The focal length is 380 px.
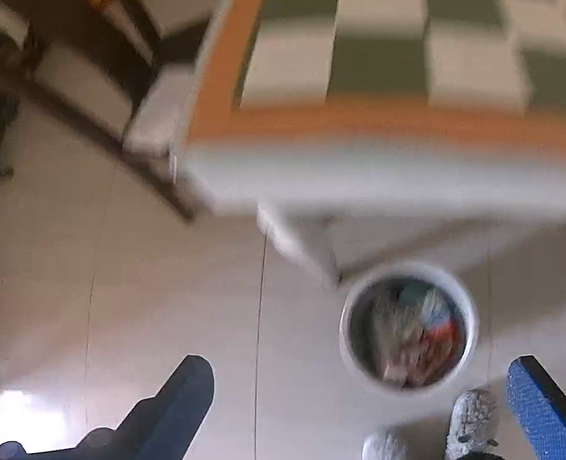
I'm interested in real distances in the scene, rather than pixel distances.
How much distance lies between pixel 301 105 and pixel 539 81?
181 mm

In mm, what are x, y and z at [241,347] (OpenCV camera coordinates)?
(-113, 298, 932)

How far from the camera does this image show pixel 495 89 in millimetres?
223

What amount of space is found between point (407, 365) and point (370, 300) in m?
0.16

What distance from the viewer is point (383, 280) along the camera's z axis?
2.225 feet

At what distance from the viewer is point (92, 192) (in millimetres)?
1215

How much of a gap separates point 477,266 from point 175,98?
80.4cm

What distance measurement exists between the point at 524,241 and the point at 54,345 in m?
1.50

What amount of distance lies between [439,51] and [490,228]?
771 millimetres

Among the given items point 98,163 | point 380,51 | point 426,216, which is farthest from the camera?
point 98,163

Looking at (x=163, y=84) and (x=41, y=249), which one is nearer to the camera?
(x=163, y=84)

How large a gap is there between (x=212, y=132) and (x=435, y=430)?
846 mm

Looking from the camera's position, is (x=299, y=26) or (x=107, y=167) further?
(x=107, y=167)

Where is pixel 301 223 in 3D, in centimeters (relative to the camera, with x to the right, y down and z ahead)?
(2.3, -0.7, 46.0)

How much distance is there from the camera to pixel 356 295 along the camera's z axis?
0.65m

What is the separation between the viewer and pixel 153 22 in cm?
75.0

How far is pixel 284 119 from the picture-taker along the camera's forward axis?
0.25m

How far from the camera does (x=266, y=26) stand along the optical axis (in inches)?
11.33

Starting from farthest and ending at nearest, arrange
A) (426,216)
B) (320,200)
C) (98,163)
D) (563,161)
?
1. (98,163)
2. (426,216)
3. (320,200)
4. (563,161)

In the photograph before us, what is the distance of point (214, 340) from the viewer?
0.95m

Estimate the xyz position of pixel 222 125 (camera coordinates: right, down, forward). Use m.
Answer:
(-0.045, -0.074, 0.260)

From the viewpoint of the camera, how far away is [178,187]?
1.12 meters

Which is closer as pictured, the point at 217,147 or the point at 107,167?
the point at 217,147
